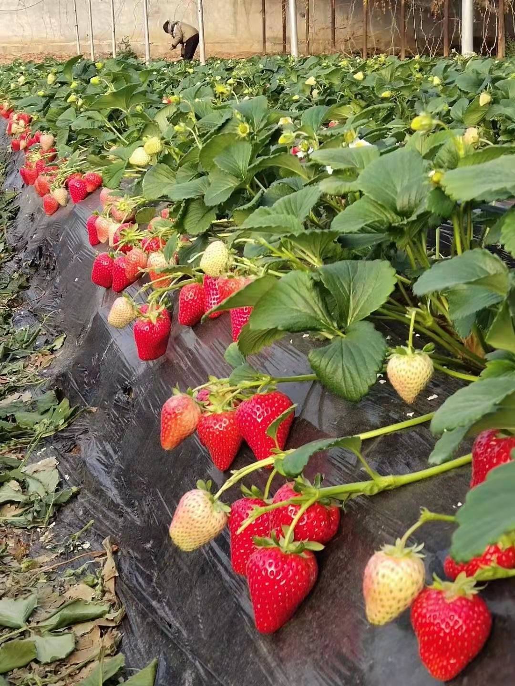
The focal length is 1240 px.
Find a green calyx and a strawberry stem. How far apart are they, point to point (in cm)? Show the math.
Green calyx: pixel (286, 544), depth ≈ 71.5 cm
Strawberry stem: pixel (298, 518), depth ≈ 70.1 cm
Difference in the image plane ≈ 1.8 cm
Depth difference = 71.5 − 70.1 = 1.4 cm
Straight-line distance = √(difference in the image plane² + depth difference²) = √(1.8² + 1.4²) = 2.3 cm
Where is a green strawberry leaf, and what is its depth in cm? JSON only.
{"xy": [311, 449], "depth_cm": 68.6}
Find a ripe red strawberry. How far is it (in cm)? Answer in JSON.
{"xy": [449, 626], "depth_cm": 61.6}
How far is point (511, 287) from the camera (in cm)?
66.1
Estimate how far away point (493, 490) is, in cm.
55.7
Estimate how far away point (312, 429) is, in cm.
86.9
